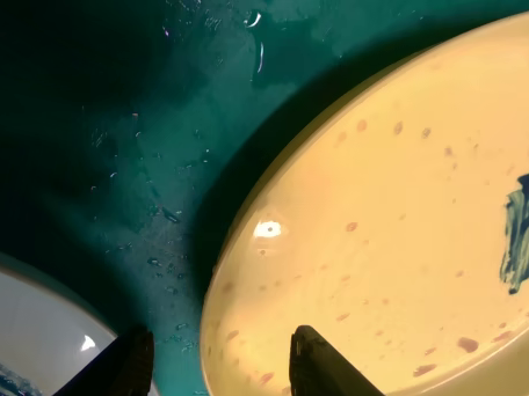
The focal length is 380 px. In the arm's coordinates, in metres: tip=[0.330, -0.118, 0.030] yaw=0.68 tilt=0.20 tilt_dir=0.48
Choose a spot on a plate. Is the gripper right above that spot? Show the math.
Plate: pixel (407, 244)
Spot straight below the gripper: (204, 282)
Gap right in the picture: about 0.075 m
Gap up in the picture: about 0.001 m
Picture right, in the arm's axes = (cos(yaw), sin(yaw)) = (cos(0.68), sin(0.68)) = (0.778, 0.629)
Picture up, in the arm's axes = (-sin(yaw), cos(yaw)) = (-0.629, 0.778)
Move = gap right * picture right + gap up * picture up = 0.075 * (0.778, 0.629) + 0.001 * (-0.629, 0.778) = (0.058, 0.048) m
New position = tip + move = (0.330, -0.118) + (0.058, 0.048) = (0.388, -0.070) m
Distance to move = sqrt(0.058^2 + 0.048^2) = 0.075 m
Lined up (within 0.02 m)? 0.075 >= 0.02, so no
